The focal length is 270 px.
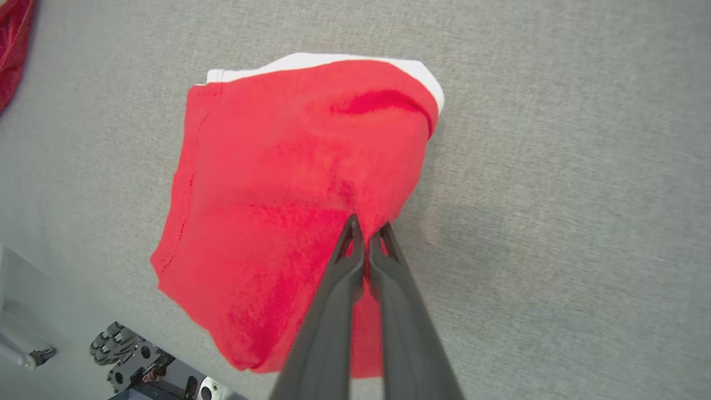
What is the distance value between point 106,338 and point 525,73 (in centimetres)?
44.0

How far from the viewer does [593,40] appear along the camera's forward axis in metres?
0.147

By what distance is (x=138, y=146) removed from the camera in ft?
0.739

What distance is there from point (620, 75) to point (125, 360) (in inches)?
18.15

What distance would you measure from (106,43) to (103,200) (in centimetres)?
14.4

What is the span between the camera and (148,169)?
8.77 inches

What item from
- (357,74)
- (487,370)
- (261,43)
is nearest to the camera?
(357,74)

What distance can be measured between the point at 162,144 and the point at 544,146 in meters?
0.272

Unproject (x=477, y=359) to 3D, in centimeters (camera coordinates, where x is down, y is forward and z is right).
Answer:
(9.9, 16.5, 7.6)

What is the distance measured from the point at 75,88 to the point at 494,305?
40.2 centimetres

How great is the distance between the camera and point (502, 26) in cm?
15.8

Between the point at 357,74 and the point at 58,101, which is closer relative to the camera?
the point at 357,74

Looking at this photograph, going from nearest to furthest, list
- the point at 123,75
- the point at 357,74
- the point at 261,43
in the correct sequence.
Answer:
1. the point at 357,74
2. the point at 261,43
3. the point at 123,75

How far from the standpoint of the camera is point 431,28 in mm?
168

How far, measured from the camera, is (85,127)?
0.245 m

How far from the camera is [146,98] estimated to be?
0.223m

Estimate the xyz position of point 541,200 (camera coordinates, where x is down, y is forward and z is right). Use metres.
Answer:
(0.001, 0.154, 0.107)

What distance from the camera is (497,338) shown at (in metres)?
0.161

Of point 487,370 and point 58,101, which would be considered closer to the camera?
point 487,370

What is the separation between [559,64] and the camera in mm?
151

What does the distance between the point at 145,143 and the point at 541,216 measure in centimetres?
29.5

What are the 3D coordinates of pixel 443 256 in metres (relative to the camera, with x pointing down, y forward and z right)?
(0.036, 0.166, 0.055)

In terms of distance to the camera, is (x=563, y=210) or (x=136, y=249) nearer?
(x=563, y=210)
